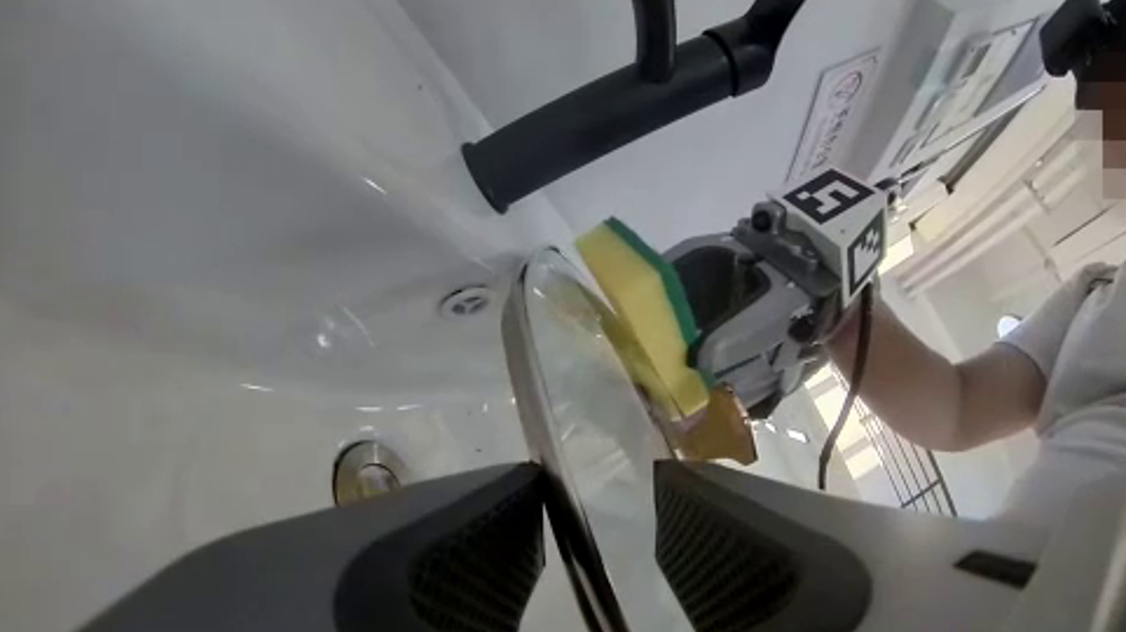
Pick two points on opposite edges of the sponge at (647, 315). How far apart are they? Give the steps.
Real size ≈ 12.6 cm
Edge pixels: (611, 218), (685, 415)
Size in the image = sqrt((685 - 611)^2 + (415 - 218)^2) = 210 px
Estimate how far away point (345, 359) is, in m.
0.15
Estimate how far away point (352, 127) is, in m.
0.09
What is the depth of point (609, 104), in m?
0.17
